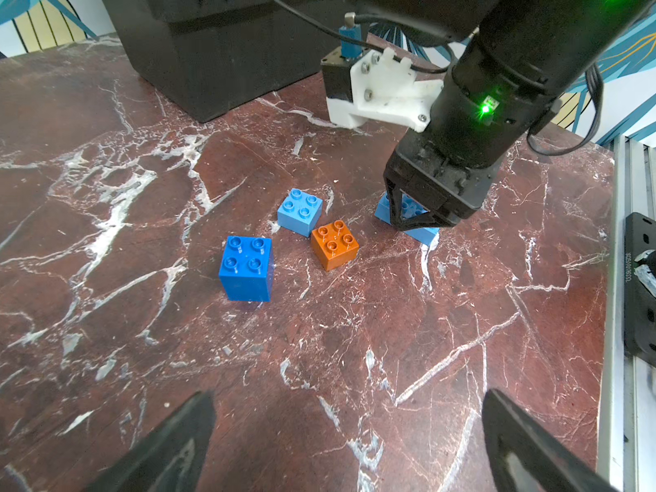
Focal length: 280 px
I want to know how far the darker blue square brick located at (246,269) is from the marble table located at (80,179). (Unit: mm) 203 mm.
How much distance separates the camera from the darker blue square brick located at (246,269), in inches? 7.8 in.
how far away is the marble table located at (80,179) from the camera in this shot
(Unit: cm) 27.3 cm.
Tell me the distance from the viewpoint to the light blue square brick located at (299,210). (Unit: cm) 25.3 cm.
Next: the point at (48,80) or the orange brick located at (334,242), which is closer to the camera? The orange brick located at (334,242).
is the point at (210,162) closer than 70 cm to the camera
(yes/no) Yes.
